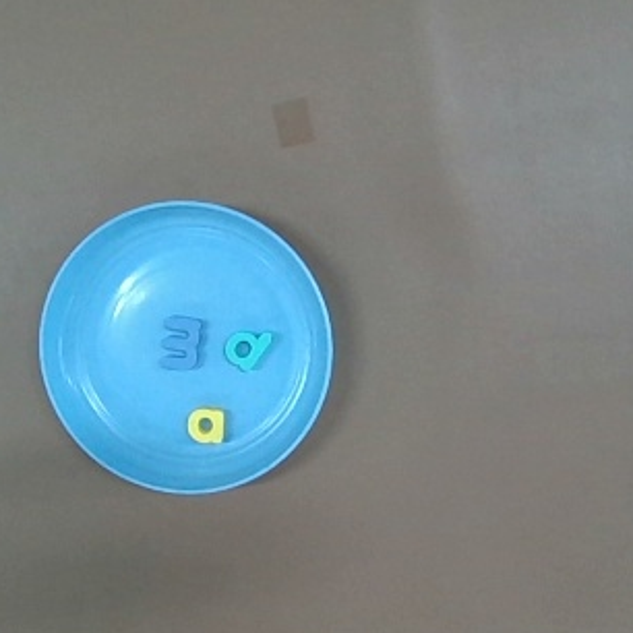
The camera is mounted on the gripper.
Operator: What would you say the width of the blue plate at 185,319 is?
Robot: 19.6cm
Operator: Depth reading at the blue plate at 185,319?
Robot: 55.5cm
